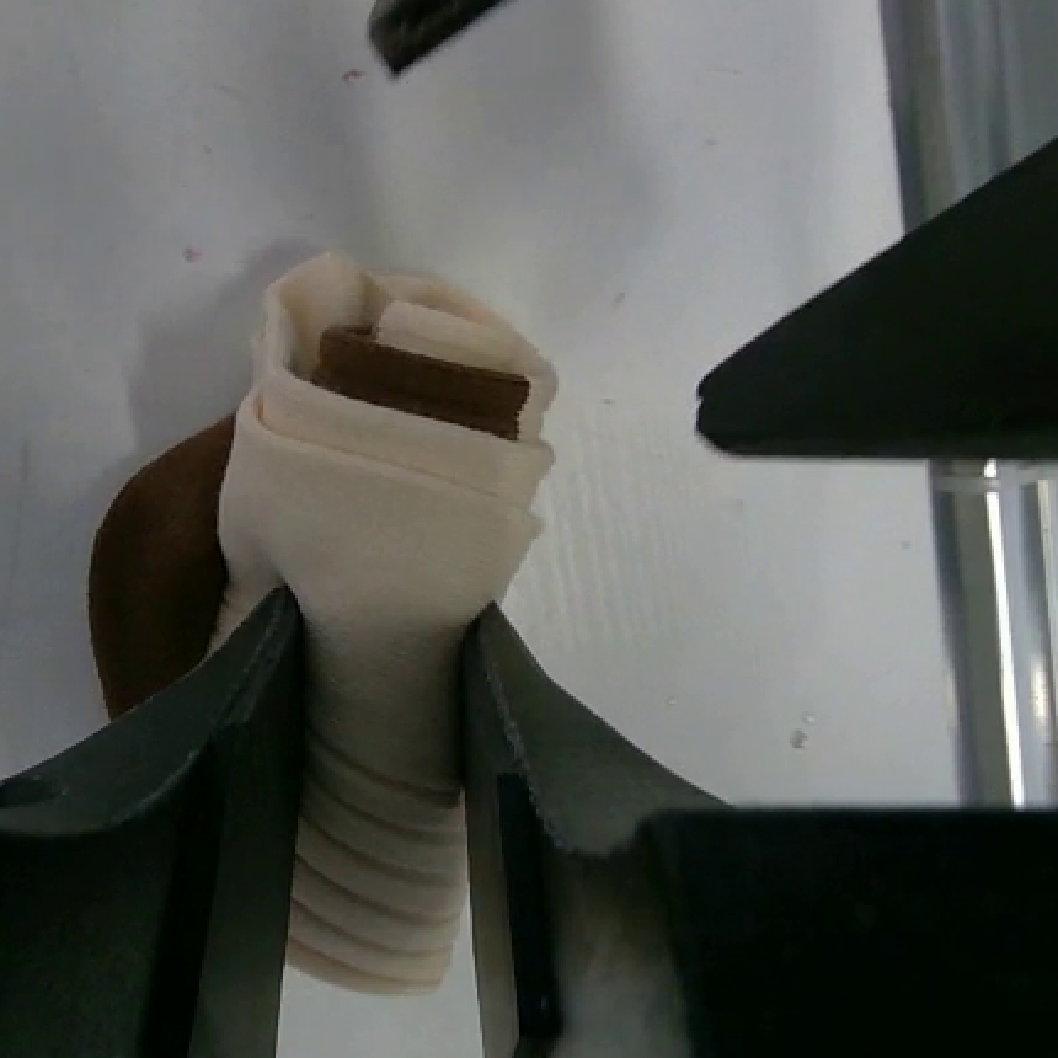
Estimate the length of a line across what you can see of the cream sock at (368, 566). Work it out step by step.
Real size ≈ 10.8 cm
Edges: (290, 957), (425, 282)
Apparent size = √((425 − 290)² + (957 − 282)²) = 688 px
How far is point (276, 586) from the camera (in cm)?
13.6
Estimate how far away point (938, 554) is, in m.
0.22
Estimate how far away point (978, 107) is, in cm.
21.9
